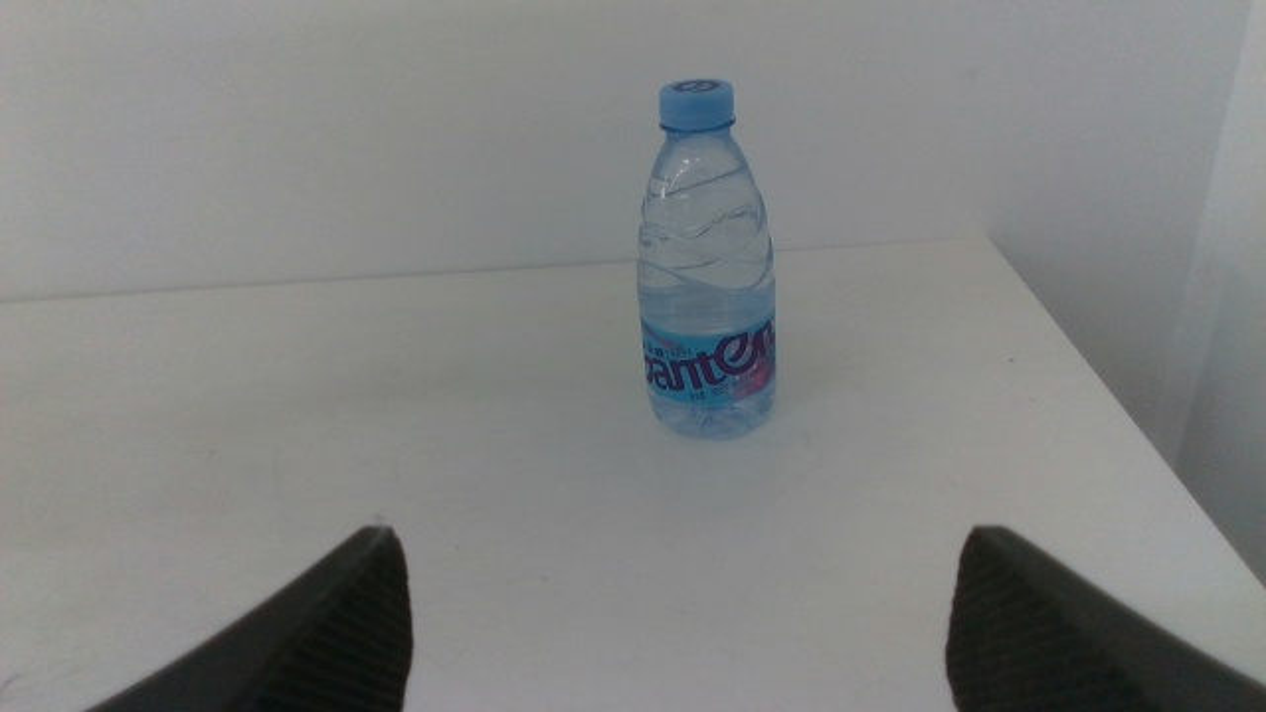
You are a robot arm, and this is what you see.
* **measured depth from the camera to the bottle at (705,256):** 0.392 m.
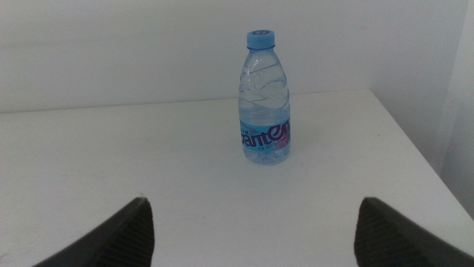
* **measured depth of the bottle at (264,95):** 0.391 m.
